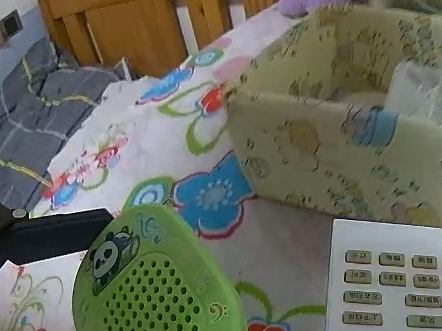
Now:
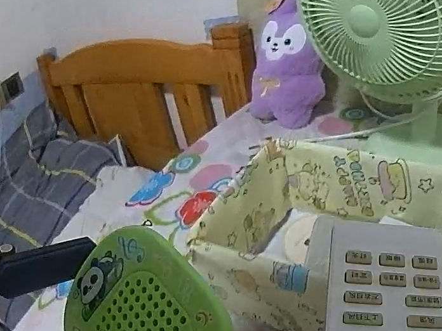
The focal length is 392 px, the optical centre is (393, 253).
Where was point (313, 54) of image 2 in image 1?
out of view
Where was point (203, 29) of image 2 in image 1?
out of view
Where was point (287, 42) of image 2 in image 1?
out of view
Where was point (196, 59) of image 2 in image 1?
out of view
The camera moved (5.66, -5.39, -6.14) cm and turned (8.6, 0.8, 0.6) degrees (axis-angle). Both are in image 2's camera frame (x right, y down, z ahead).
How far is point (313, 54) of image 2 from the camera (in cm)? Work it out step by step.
In image 1: out of view, so can't triangulate
Depth ≈ 52.8 cm
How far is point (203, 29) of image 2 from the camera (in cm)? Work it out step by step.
In image 1: out of view, so can't triangulate
Depth ≈ 62.5 cm
